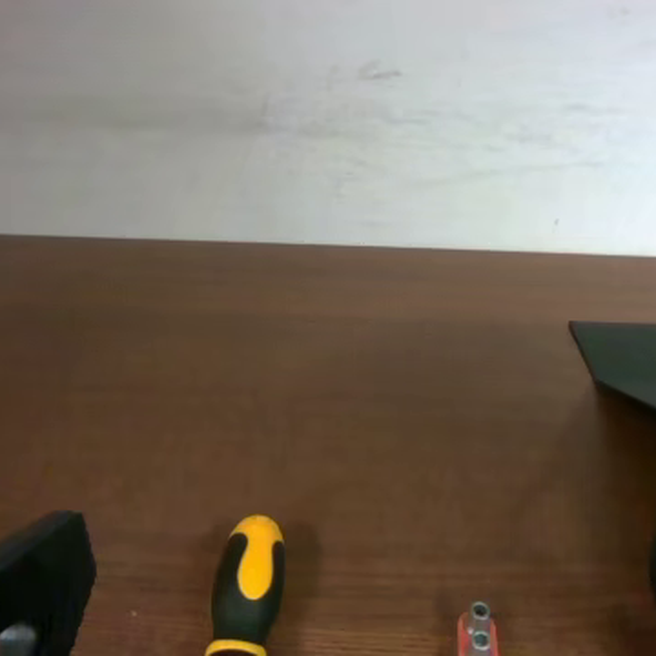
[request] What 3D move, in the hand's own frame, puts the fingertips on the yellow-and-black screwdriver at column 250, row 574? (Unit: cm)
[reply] 5.2 cm left / 13.0 cm down / 10.7 cm forward
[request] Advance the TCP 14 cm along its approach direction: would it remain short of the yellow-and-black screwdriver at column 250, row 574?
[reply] no
